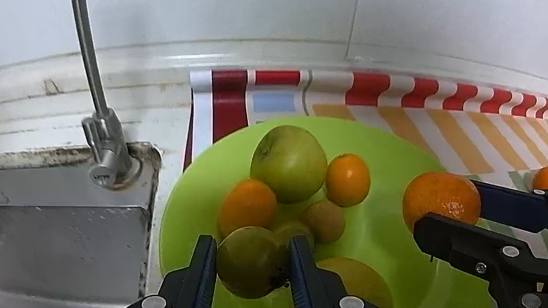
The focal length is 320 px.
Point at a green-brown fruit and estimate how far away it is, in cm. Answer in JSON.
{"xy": [252, 262], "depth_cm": 10.9}
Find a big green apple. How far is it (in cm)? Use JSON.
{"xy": [289, 164], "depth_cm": 19.0}
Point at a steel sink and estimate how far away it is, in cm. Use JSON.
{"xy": [12, 256], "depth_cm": 19.3}
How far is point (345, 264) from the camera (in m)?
0.135
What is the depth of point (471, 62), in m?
0.318
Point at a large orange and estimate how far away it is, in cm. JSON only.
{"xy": [439, 200], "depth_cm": 12.5}
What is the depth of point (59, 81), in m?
0.275
